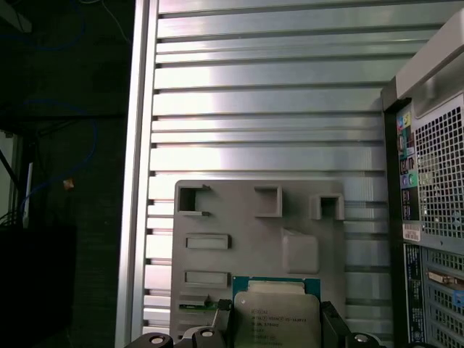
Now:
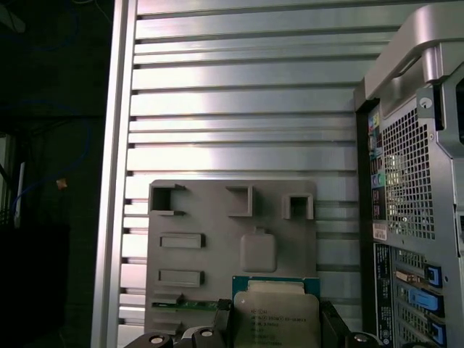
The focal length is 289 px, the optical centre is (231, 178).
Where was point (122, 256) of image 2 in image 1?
[145, 257]
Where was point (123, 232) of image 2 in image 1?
[147, 233]
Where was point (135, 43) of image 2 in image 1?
[156, 42]
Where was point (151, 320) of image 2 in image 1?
[176, 322]
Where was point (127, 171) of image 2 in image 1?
[150, 171]
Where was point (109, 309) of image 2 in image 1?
[133, 310]
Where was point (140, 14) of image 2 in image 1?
[161, 13]
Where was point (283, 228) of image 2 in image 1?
[310, 229]
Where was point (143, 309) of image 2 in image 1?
[168, 311]
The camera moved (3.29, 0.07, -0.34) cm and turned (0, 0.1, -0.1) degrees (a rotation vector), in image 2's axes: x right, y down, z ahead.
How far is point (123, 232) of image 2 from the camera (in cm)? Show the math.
Same point in image 1: (147, 233)
Lens distortion: small
With the camera's turn undone = (147, 233) rotated by (0, -0.1, 0.1) degrees = (146, 233)
Shift in x = 146 - 123 = 23 px
Pixels from centre = 146 - 231 = -85 px
Depth = (focal length * move right - pixels from centre * move ahead) / shift = (289 * 3.29 - (-85) * (-0.34)) / 23 = (950.81 - 28.9) / 23 = 921.91 / 23 = 40.1 cm
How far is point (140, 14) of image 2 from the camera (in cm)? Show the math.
Same point in image 1: (161, 13)
Lens distortion: small
With the camera's turn undone = (161, 13) rotated by (0, -0.1, 0.1) degrees = (161, 13)
Shift in x = 161 - 140 = 21 px
Pixels from centre = 161 - 231 = -70 px
Depth = (focal length * move right - pixels from centre * move ahead) / shift = (289 * 3.29 - (-70) * (-0.34)) / 21 = (950.81 - 23.8) / 21 = 927.01 / 21 = 44.1 cm
